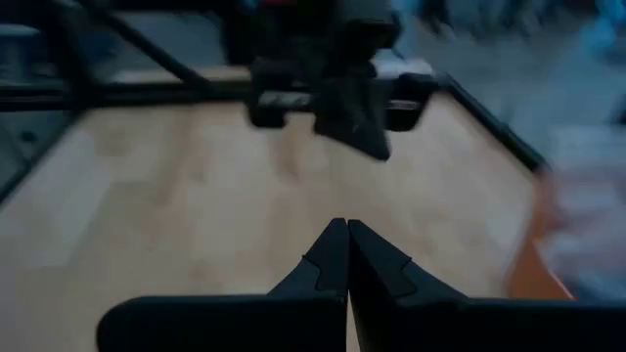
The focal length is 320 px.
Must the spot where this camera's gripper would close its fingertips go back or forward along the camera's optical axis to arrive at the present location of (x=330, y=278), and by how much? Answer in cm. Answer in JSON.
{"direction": "back", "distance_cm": 4.4}

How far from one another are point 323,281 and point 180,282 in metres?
0.299

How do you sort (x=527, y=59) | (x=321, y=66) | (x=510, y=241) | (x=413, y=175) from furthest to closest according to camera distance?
(x=527, y=59)
(x=413, y=175)
(x=510, y=241)
(x=321, y=66)

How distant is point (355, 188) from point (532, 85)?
116.79 inches

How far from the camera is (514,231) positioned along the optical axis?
0.373m

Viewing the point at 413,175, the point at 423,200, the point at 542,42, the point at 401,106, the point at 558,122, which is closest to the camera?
the point at 401,106

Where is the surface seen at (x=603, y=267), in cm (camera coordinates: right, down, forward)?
(21.6, 6.8, 23.7)

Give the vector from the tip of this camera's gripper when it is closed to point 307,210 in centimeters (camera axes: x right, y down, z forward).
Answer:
(-2.1, 2.3, 28.8)

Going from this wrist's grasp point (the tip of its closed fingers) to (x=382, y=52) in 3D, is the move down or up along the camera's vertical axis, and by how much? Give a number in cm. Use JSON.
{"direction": "up", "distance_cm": 13.6}

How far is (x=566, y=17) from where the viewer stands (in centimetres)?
399.9

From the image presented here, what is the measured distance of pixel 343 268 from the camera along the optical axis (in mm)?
70

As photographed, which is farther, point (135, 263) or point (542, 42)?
point (542, 42)

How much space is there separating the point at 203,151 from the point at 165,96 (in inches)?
8.03

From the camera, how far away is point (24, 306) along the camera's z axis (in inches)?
11.58

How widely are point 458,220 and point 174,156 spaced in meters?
0.411

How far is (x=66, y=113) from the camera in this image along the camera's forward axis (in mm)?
584

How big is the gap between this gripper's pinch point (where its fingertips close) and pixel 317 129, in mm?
198

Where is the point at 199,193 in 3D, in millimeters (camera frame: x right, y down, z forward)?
(-154, 21, 419)

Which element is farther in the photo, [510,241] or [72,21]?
[72,21]

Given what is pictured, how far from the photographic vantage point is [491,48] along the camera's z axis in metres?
3.379

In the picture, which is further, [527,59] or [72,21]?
[527,59]

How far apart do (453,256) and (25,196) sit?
539 millimetres

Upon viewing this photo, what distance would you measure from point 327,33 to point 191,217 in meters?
0.261

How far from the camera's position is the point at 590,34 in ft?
11.286

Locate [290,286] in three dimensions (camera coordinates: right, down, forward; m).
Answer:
(-0.005, 0.021, 0.062)

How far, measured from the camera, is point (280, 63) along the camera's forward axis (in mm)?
265

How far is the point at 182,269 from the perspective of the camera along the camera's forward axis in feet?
1.074
